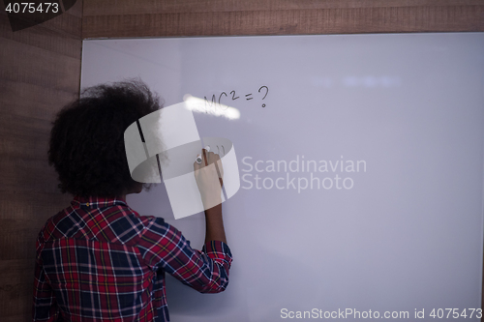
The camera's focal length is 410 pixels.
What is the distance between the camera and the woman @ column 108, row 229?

125 centimeters

